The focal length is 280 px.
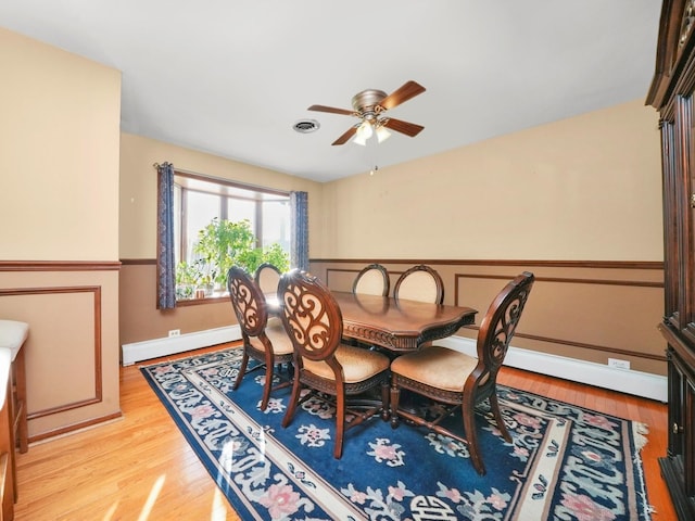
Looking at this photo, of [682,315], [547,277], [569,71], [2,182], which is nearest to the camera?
[682,315]

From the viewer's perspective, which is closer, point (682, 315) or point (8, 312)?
point (682, 315)

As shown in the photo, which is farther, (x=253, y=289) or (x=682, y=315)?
(x=253, y=289)

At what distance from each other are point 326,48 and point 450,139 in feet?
6.00

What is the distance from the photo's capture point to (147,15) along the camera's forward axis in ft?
4.88

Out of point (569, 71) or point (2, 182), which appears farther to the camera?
point (569, 71)

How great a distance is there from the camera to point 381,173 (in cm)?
405

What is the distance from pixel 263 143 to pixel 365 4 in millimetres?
2012

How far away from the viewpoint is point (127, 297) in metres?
2.92

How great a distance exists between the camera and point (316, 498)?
1250 mm

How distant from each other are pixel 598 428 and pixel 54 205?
3627 millimetres

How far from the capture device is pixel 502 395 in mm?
2246

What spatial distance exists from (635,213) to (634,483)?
1967mm

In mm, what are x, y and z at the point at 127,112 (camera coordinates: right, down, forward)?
(-1924, -1297, 2480)

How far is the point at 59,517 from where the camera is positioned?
117 centimetres

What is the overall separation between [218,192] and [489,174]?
369cm

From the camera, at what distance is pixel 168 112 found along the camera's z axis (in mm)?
2479

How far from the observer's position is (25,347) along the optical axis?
5.28 ft

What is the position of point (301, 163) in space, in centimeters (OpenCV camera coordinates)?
(-62, -131, 383)

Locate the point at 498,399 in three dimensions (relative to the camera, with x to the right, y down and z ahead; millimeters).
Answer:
(1164, 1072, 2178)

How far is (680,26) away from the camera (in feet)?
3.58

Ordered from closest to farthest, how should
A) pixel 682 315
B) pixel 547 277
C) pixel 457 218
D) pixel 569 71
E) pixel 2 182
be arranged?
pixel 682 315 → pixel 2 182 → pixel 569 71 → pixel 547 277 → pixel 457 218

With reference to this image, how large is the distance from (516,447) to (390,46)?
2432 millimetres
